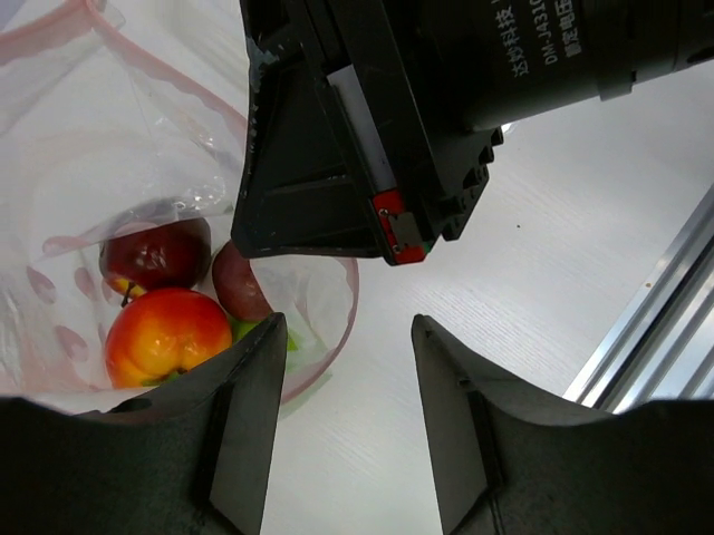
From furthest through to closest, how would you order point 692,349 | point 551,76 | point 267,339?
point 692,349 → point 267,339 → point 551,76

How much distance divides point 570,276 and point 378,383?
0.689 ft

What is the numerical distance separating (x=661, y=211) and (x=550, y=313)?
0.482ft

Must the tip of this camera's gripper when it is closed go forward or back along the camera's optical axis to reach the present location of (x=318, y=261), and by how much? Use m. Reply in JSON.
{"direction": "forward", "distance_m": 0.272}

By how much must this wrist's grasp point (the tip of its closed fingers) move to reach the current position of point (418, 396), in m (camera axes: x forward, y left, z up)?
(0.262, -0.059, -0.099)

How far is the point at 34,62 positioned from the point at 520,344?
0.586 m

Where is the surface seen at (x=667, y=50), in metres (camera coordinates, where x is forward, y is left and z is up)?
(0.082, -0.059, 0.042)

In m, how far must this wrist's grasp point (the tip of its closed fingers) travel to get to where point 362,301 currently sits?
0.273

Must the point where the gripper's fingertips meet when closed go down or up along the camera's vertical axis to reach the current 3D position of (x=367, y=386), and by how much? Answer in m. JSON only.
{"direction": "down", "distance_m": 0.090}

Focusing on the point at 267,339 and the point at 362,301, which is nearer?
the point at 267,339

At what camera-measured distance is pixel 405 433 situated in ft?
1.342

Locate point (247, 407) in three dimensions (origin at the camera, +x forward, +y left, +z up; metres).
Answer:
(0.094, 0.024, -0.030)

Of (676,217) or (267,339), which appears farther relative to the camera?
(676,217)

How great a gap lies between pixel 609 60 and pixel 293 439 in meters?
0.401

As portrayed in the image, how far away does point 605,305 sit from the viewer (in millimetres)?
410

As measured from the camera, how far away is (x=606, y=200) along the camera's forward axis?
1.372 ft

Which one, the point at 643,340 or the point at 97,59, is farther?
the point at 97,59

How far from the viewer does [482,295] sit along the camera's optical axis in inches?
16.40

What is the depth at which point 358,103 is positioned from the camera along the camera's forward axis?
0.098 meters

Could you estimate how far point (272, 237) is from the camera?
163 mm

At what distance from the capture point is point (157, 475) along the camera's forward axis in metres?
0.056

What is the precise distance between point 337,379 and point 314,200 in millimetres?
302

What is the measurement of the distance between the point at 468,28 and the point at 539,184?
368 mm

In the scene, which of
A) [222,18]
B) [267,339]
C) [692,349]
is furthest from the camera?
[222,18]

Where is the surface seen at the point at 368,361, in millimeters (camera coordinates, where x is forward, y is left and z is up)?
(417, -10, -86)

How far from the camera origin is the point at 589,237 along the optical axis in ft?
1.365

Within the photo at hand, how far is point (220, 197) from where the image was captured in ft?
1.428
